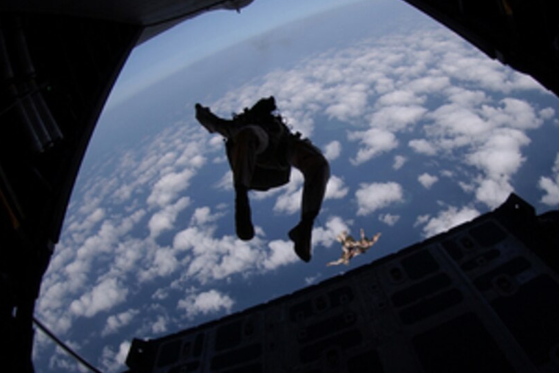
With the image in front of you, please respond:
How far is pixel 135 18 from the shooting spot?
751 centimetres

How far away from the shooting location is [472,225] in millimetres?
4632

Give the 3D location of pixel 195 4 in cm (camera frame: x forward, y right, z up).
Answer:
(800, -193, 424)

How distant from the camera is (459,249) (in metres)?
4.36

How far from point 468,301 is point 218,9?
8.92 meters

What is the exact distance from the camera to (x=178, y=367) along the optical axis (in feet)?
15.6

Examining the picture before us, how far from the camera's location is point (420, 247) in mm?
4742

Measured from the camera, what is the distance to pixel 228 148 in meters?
5.14

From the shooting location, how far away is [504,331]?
10.5 ft

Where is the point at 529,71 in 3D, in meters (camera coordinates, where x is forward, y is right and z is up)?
(3.58, 2.96, 1.37)

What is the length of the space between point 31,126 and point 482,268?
19.9 feet

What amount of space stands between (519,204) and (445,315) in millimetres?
2086

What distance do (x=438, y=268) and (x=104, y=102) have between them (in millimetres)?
6314

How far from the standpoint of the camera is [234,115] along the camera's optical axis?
524 centimetres

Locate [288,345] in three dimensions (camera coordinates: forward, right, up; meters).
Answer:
(4.34, 0.13, -2.18)

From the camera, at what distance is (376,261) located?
4932 millimetres

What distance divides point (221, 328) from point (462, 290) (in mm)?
3603
